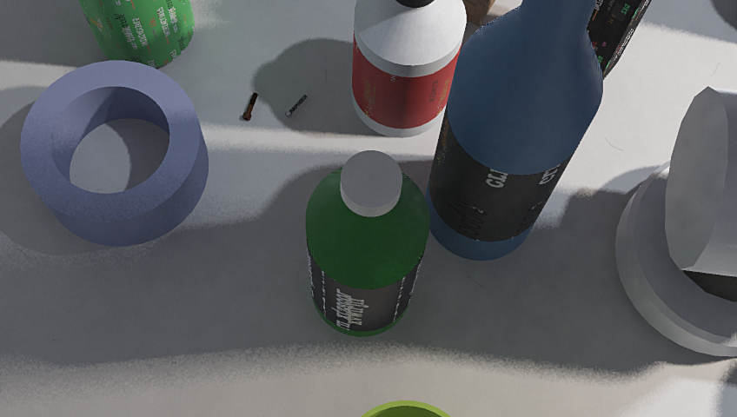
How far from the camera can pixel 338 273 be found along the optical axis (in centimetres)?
51.4

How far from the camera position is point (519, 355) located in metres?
0.63

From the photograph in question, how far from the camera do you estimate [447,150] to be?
54.7cm

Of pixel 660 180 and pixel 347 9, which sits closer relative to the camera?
pixel 660 180

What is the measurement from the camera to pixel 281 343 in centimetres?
63.2

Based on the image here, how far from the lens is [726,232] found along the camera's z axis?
504 mm

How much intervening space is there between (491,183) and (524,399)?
16.7 cm

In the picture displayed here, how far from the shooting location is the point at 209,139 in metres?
0.68

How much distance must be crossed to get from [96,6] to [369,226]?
0.849 ft

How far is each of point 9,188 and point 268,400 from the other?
0.23 metres

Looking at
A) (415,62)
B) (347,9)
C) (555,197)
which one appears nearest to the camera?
(415,62)

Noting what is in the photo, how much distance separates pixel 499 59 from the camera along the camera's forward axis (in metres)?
0.46

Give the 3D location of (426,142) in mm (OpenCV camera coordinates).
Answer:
(41, -47, 686)

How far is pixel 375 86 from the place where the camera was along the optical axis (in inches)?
24.72

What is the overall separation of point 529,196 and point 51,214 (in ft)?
1.06

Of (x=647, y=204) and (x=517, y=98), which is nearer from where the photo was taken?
(x=517, y=98)

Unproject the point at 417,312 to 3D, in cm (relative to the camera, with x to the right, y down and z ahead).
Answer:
(3.2, 6.8, 64.2)
